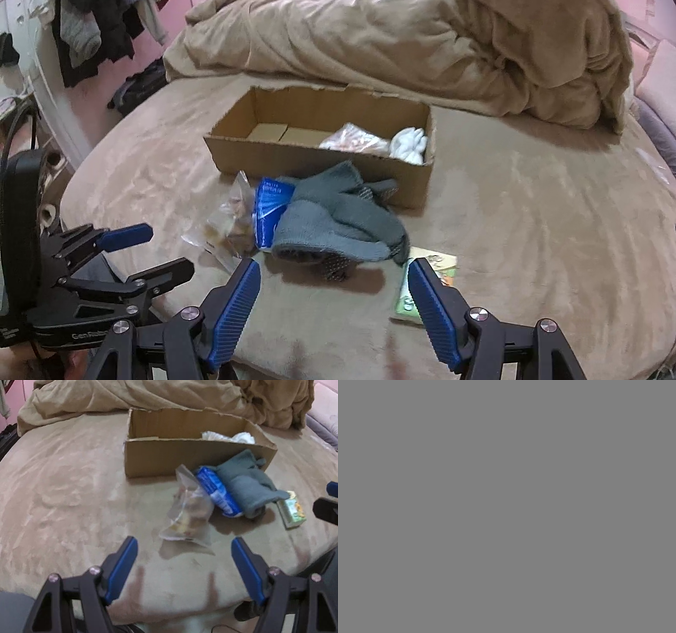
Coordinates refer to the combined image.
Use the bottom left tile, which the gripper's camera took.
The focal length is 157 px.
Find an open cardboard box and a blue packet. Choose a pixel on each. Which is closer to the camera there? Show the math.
Open cardboard box: pixel (159, 457), depth ~ 20.4 cm
Blue packet: pixel (216, 491), depth ~ 17.9 cm
Compare the depths: 17.9 < 20.4
Answer: blue packet
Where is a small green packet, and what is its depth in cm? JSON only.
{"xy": [292, 511], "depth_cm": 21.4}
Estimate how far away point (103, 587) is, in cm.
6.6
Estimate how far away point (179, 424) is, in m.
0.287
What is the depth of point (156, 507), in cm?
20.4
